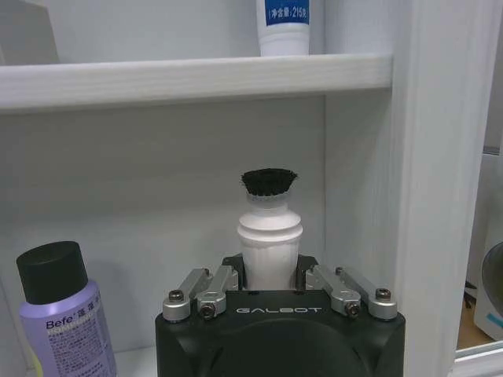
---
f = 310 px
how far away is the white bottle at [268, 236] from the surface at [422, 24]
13.0 cm

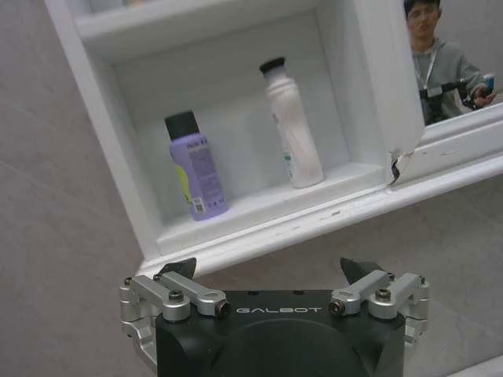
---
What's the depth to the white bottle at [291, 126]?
34.9 cm

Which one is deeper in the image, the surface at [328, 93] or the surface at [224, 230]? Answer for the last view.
the surface at [328, 93]

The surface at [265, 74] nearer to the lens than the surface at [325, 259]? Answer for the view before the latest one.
yep

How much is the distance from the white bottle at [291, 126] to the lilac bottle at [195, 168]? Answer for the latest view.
11.7 cm

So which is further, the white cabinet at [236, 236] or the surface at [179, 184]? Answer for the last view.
the surface at [179, 184]

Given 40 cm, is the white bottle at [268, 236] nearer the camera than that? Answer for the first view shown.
yep

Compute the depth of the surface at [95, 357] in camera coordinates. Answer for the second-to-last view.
19.8 cm

